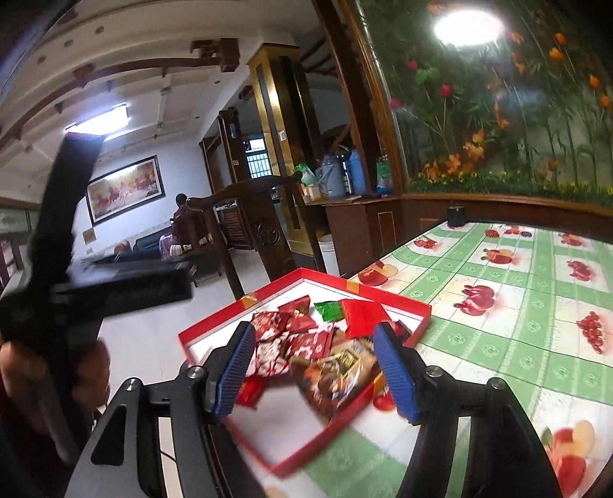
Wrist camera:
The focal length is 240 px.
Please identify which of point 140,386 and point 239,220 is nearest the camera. Point 140,386
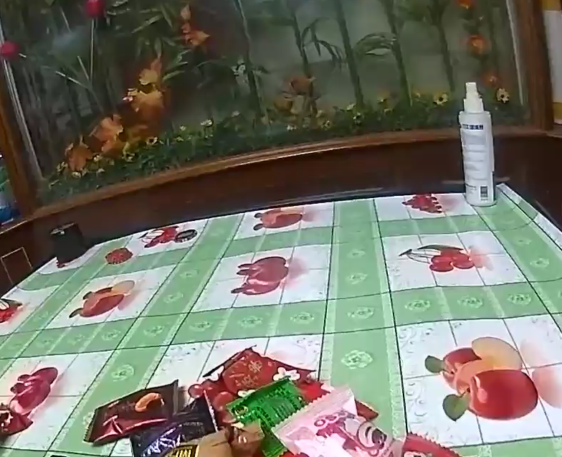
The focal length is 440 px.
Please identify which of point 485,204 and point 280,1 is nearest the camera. Point 485,204
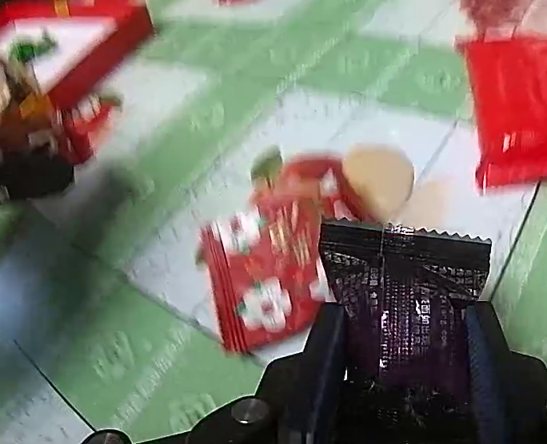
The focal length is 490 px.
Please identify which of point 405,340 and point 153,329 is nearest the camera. Point 405,340
